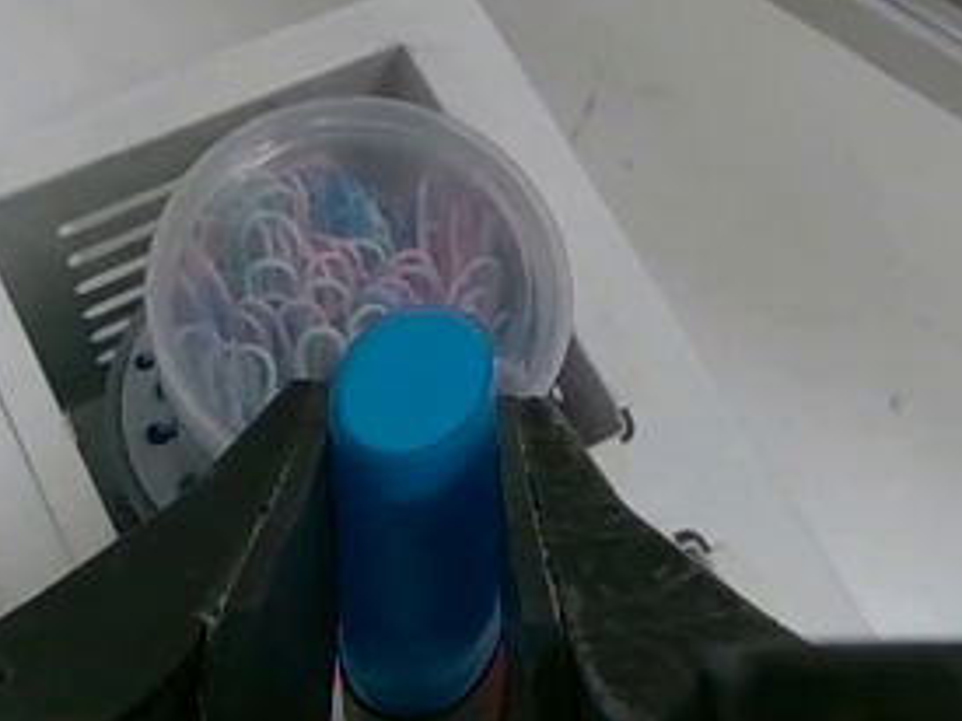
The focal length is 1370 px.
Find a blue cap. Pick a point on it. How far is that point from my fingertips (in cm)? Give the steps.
Where the fingertips would meet: at (421, 417), depth ≈ 14.9 cm
Blue cap: at (414, 386), depth ≈ 13.1 cm
Ahead = object depth − fingertip depth = 13.1 − 14.9 = -1.8 cm
Right of the fingertips ≈ 0.0 cm
Down from the fingertips ≈ -0.5 cm
Distance = √(ahead² + right² + down²) = √((-1.8)² + 0.0² + (-0.5)²) = 1.9 cm
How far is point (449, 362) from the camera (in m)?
0.134
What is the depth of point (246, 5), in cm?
37.9
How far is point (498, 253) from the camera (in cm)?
20.8
